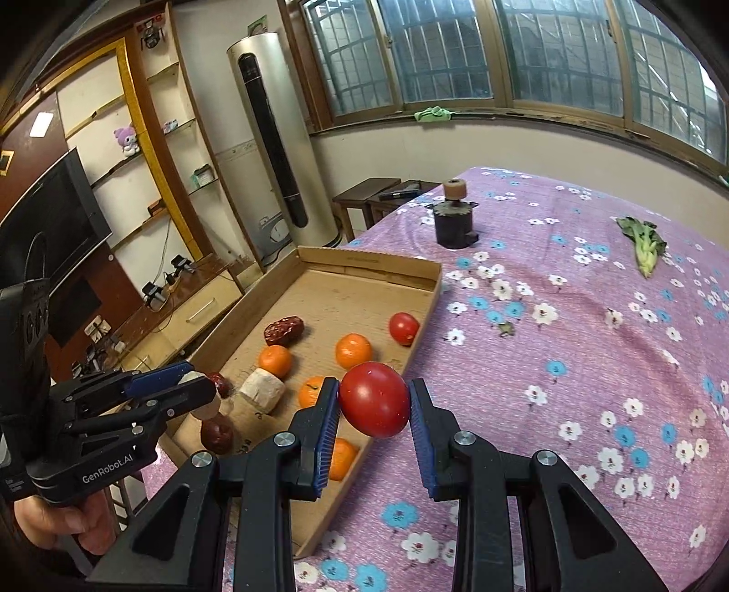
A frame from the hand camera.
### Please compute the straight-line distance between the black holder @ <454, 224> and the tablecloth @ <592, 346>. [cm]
The 3D distance between the black holder @ <454, 224> and the tablecloth @ <592, 346> comes to 23.6cm.

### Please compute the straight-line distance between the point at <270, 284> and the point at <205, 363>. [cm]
The 3D distance between the point at <270, 284> and the point at <205, 363> comes to 13.1cm.

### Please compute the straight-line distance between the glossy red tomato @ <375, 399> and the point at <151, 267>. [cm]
The 3D distance between the glossy red tomato @ <375, 399> and the point at <151, 267> comes to 209.3cm.

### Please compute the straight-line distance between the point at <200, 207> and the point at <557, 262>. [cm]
The 3D distance between the point at <200, 207> and the point at <557, 262> comes to 204.5cm.

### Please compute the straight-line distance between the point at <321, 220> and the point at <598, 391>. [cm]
The 3D distance between the point at <321, 220> and the point at <598, 391> comes to 198.8cm.

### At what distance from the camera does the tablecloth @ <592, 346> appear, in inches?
The camera sees the tablecloth @ <592, 346> at a depth of 8.2in.

